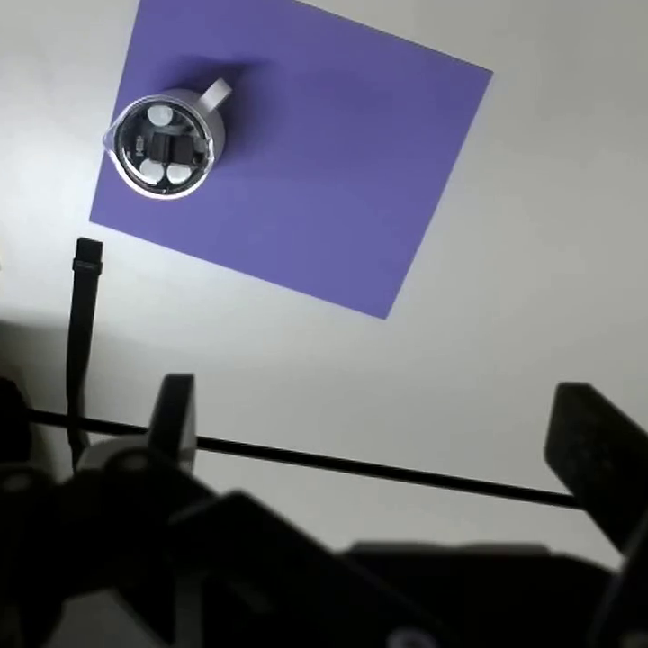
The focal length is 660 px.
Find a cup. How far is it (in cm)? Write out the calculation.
Pixel: (212, 148)
Opposite edges: (162, 93), (185, 195)
Apparent size = √((185 - 162)² + (195 - 93)²) = 105 px
Physical size ≈ 8.5 cm
Distance = focal length · physical size / apparent size = 660 · 8.5 / 105 = 53.4 cm
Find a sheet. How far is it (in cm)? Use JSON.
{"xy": [337, 170], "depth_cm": 64.4}
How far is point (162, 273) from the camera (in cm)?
69.7
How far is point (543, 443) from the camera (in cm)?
74.9
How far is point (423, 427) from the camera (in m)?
0.75
